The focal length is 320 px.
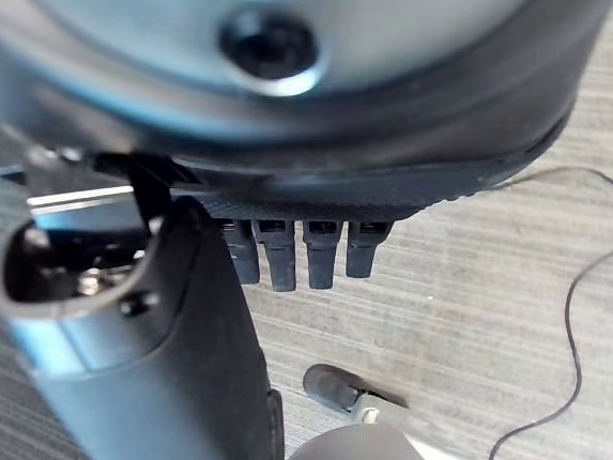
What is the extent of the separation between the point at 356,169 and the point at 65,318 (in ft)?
0.168

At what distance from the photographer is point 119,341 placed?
0.048 meters

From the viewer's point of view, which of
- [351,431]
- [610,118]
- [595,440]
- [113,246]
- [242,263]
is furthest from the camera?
[610,118]

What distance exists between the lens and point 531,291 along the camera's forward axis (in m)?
0.505

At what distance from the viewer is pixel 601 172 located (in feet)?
1.714

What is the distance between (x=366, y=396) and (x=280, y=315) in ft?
0.657

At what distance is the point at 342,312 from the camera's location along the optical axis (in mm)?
561

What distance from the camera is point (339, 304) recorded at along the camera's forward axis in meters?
0.566

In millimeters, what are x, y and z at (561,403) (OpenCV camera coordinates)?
(387, 264, 463)

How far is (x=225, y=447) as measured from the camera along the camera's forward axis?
6.6 cm

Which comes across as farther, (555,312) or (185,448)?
(555,312)

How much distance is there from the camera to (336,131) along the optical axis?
5.4 cm

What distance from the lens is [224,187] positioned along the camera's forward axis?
0.068m

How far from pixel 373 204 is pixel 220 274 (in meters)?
0.041

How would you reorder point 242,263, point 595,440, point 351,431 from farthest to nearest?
1. point 595,440
2. point 351,431
3. point 242,263

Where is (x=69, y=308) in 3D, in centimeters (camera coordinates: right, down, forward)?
(-3.3, 1.1, 4.5)

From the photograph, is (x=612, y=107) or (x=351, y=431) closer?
(x=351, y=431)

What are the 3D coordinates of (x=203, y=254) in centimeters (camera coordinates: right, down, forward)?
(-2.0, 0.5, 6.3)

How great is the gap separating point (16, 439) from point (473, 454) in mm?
966

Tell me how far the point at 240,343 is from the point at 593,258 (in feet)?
2.086

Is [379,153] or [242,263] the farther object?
[242,263]

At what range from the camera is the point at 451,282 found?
20.95 inches

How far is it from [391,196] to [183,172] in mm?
44
